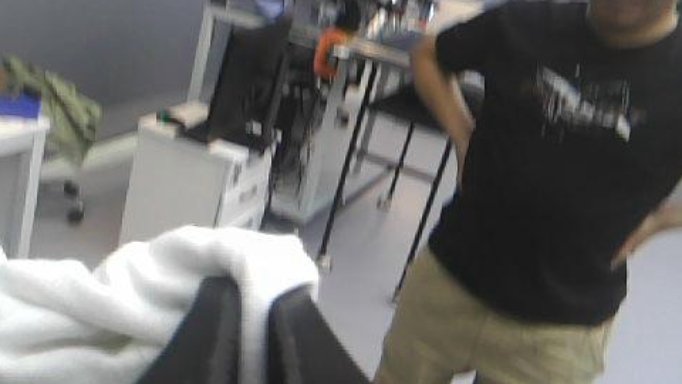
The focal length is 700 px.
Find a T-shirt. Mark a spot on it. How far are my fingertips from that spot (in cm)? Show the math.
Where the fingertips would meet: pixel (252, 326), depth ≈ 12.2 cm
T-shirt: pixel (584, 138), depth ≈ 100.2 cm
Ahead = object depth − fingertip depth = 100.2 − 12.2 = 88.0 cm
Right of the fingertips ≈ 48.0 cm
Down from the fingertips ≈ -3.6 cm
Distance = √(ahead² + right² + down²) = √(88.0² + 48.0² + (-3.6)²) = 100.3 cm
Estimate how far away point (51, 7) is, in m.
3.17
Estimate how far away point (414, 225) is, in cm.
376.5
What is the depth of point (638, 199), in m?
1.01
